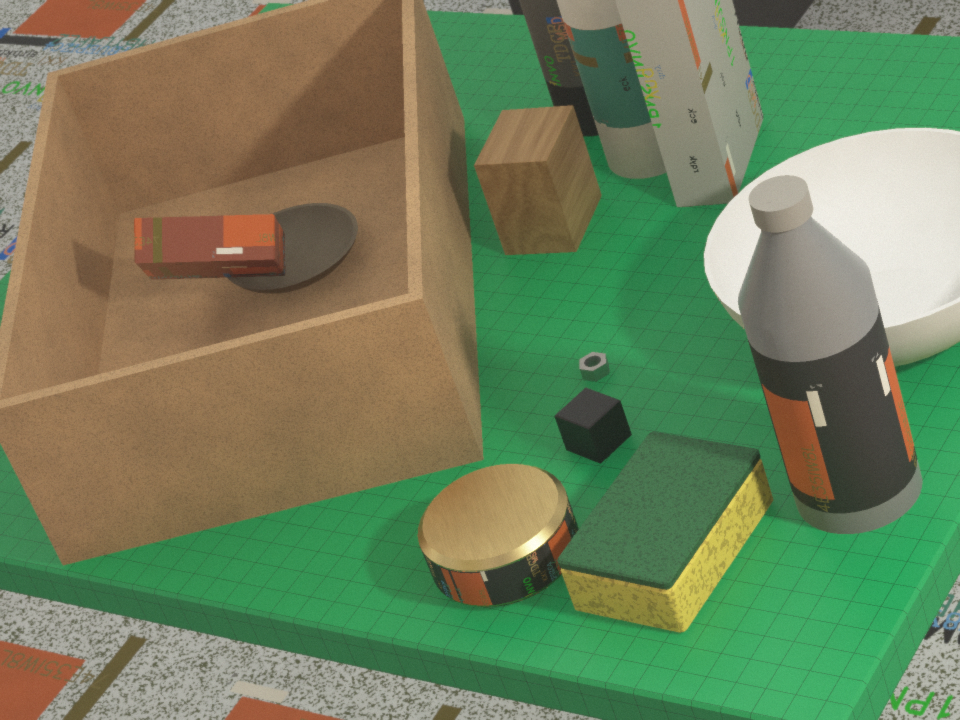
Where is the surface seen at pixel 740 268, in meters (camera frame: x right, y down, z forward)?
(0.152, -0.053, 1.581)

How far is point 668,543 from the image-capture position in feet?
4.62

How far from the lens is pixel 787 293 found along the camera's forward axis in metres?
1.35

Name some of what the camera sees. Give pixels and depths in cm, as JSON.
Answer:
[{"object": "nut", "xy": [594, 366], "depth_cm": 159.6}, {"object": "bowl", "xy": [308, 247], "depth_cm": 179.1}]

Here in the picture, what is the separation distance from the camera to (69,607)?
2825mm

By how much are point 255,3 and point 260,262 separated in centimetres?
211.8

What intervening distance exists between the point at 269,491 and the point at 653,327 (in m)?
0.25

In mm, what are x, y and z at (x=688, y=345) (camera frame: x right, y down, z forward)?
(123, -9, 1600)

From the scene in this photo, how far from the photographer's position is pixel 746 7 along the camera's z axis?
10.498 ft

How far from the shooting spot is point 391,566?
4.983 feet

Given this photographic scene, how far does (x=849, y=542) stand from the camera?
142.6cm

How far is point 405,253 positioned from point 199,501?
0.26 m

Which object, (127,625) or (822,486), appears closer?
(822,486)

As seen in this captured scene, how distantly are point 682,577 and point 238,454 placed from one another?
0.30 m

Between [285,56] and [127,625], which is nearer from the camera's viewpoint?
[285,56]

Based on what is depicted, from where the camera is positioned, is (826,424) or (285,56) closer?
(826,424)

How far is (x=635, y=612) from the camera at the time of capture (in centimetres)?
141.5

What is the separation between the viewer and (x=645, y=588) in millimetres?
1398
